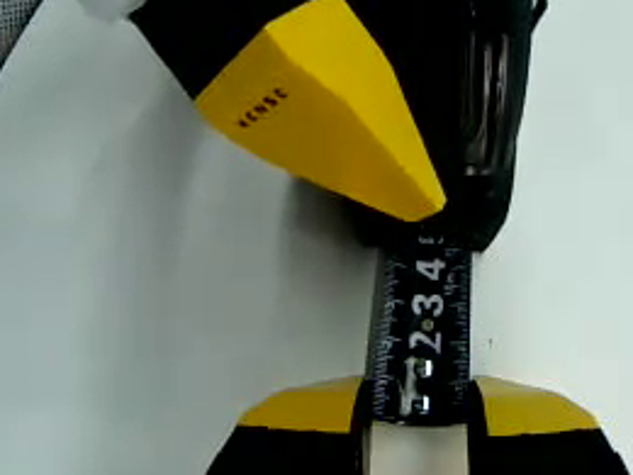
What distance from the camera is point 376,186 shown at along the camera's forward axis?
96 mm

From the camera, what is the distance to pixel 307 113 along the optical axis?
84 millimetres

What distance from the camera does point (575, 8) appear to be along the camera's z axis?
0.551ft

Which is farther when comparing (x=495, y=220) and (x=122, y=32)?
(x=122, y=32)

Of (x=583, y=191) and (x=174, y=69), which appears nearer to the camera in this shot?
(x=174, y=69)

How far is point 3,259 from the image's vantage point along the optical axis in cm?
17.8

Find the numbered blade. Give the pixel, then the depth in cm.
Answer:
(422, 315), 11.8 cm

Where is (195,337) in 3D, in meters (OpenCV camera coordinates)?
(-0.036, 0.031, 0.151)

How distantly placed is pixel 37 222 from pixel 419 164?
155 millimetres

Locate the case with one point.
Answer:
(451, 57)

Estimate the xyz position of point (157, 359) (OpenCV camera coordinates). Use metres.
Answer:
(-0.049, 0.038, 0.151)

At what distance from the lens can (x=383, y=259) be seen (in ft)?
0.42

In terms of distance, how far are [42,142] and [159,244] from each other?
0.08 meters

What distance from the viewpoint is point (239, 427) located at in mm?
91

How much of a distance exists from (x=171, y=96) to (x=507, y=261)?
13.6 cm

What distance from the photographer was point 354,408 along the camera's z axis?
3.85 inches

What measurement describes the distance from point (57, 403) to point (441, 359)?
124 mm

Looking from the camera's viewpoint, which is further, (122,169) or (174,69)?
(122,169)

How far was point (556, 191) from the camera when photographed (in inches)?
5.65
